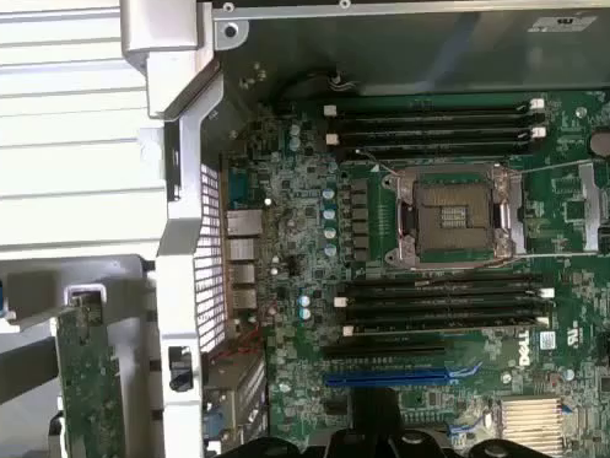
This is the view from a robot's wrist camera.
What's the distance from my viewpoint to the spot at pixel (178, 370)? around 20.9 centimeters
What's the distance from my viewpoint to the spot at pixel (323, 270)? around 35.5 centimeters
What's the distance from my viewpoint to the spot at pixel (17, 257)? around 39.6 centimeters
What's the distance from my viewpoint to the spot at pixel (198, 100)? around 22.8 centimeters
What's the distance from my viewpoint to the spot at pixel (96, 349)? around 33.7 centimeters
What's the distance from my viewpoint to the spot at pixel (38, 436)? around 37.7 centimeters
